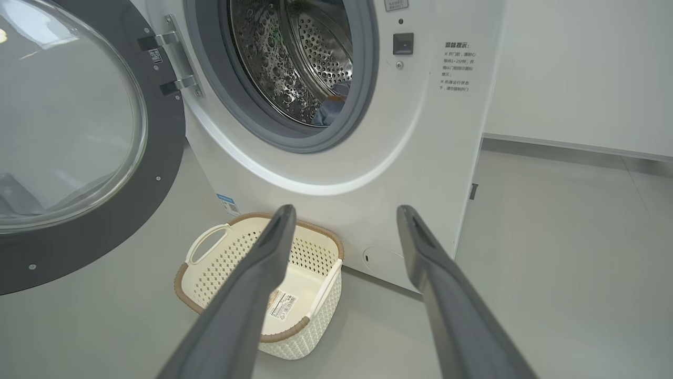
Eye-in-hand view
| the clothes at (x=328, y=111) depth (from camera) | 54 centimetres |
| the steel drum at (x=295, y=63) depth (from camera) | 72 centimetres |
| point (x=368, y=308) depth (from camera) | 55 centimetres |
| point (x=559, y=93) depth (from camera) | 72 centimetres |
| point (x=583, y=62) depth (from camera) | 66 centimetres |
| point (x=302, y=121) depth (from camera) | 56 centimetres |
